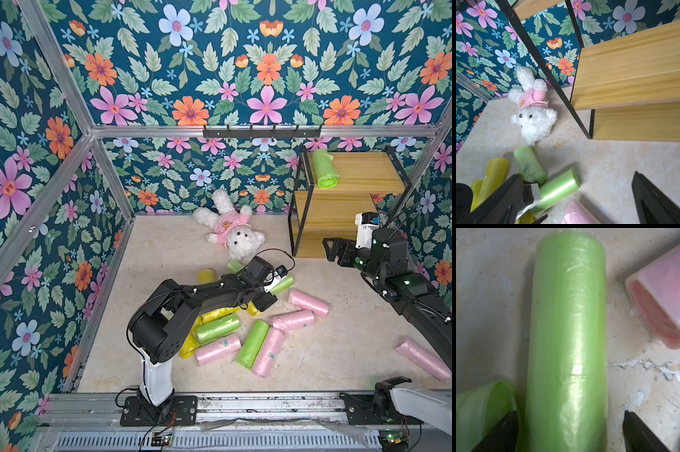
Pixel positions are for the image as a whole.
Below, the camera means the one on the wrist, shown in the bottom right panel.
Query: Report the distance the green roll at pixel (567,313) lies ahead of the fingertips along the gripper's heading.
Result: It's 19 millimeters.
